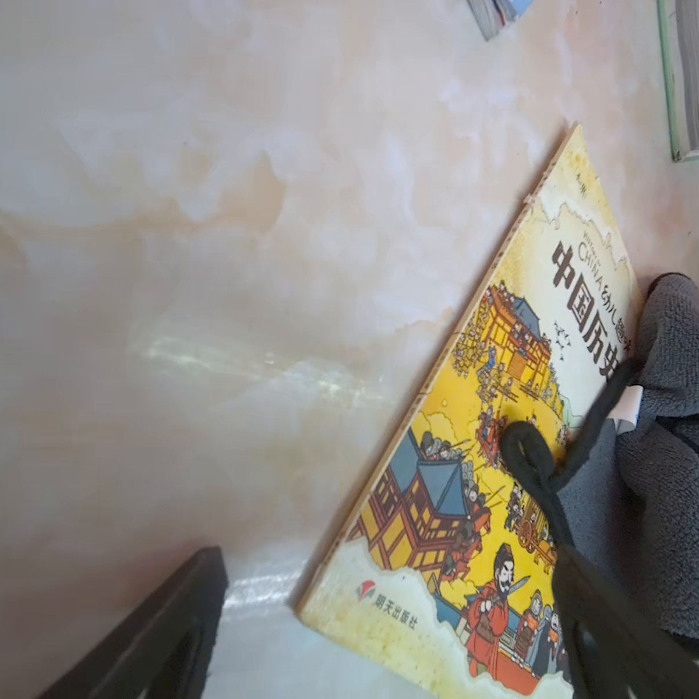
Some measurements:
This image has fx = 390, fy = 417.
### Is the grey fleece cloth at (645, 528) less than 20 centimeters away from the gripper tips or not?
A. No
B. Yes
B

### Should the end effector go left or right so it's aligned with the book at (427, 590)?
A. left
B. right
B

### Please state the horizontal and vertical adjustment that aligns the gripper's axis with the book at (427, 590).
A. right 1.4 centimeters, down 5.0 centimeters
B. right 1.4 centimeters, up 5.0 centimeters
A

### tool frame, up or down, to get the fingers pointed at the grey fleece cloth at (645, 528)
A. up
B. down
B

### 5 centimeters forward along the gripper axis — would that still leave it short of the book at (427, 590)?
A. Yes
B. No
B

